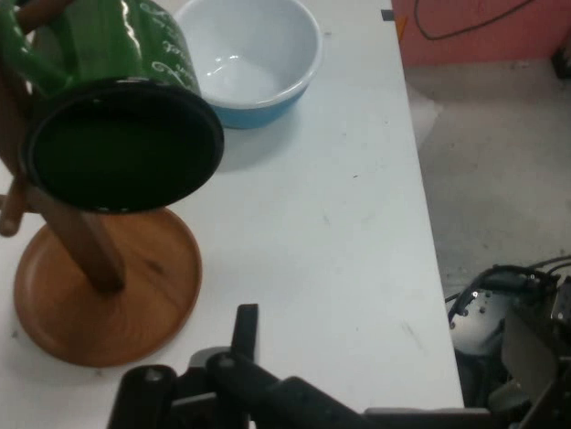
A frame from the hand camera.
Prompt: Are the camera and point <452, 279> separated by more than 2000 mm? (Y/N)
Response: N.

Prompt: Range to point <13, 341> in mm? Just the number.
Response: 447

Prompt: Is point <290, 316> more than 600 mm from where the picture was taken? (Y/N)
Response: N.

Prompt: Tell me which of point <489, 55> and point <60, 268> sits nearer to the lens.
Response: point <60, 268>

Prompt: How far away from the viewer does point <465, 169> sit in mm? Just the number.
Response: 1234

